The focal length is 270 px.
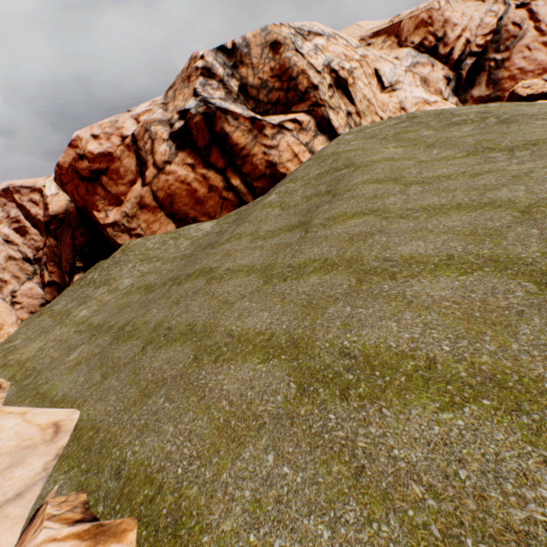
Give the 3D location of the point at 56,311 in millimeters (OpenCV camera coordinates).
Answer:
(-15212, 2670, 19203)

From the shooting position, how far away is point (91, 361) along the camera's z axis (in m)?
9.87

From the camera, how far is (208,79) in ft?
75.9

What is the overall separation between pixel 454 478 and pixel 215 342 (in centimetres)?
505

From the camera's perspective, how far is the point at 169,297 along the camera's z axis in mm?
11234

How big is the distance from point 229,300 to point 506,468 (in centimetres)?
682

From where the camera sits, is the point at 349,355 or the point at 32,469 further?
the point at 32,469

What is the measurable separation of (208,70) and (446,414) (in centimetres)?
2863

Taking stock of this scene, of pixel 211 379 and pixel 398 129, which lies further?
pixel 398 129

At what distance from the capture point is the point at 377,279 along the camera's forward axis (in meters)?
6.15

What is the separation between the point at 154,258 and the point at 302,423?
19229 millimetres

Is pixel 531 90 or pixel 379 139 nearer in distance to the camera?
pixel 379 139

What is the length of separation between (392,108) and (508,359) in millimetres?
32837

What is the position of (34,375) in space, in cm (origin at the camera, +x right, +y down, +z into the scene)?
(-1010, 432, 1156)

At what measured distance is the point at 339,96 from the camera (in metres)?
24.6

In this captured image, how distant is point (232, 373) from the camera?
535cm

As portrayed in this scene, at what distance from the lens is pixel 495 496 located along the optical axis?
249 centimetres

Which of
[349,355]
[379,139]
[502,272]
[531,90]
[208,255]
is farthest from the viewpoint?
[531,90]

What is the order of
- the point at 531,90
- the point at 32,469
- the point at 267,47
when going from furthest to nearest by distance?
the point at 531,90 → the point at 267,47 → the point at 32,469

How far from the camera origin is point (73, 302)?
1962cm

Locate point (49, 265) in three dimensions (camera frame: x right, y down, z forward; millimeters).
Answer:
(-26176, -951, 32031)

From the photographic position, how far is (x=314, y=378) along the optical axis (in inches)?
175

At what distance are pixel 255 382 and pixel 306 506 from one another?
82.7 inches
